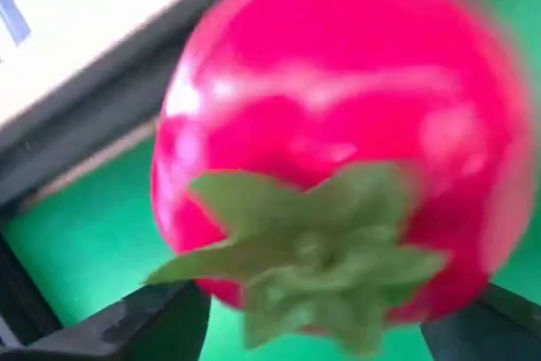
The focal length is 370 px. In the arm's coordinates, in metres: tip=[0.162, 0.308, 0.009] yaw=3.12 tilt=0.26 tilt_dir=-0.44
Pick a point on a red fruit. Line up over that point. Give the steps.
Red fruit: pixel (357, 90)
Going straight down, the gripper lands at: (312, 269)
Error right in the image ≈ 0.012 m
Error up in the image ≈ 0.048 m
Image right, in the arm's axes = (cos(yaw), sin(yaw)) = (cos(3.12), sin(3.12)) = (-1.000, 0.022)
Image up, in the arm's axes = (-sin(yaw), cos(yaw)) = (-0.022, -1.000)
Move = error right × image right + error up × image up = 0.012 × (-1.000, 0.022) + 0.048 × (-0.022, -1.000) = (-0.013, -0.048) m
Target = tip + move = (0.162, 0.308) + (-0.013, -0.048) = (0.149, 0.260) m
Length of the move = √((-0.013)² + (-0.048)²) = 0.050 m
Already lined up (within 0.02 m)? 0.050 ≥ 0.02, so no
